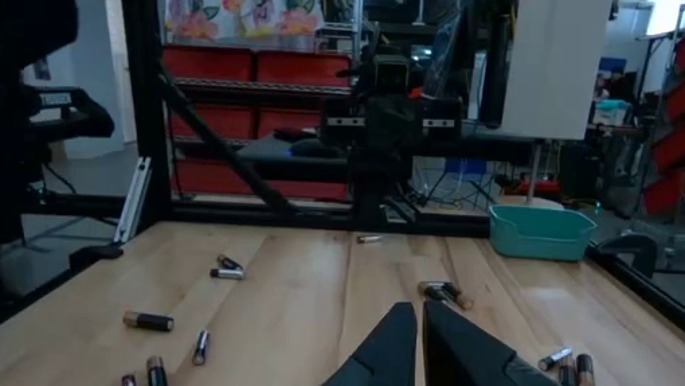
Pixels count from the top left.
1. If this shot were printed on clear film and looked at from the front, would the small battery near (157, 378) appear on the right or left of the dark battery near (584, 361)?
left
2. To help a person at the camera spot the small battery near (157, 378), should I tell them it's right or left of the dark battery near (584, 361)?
left
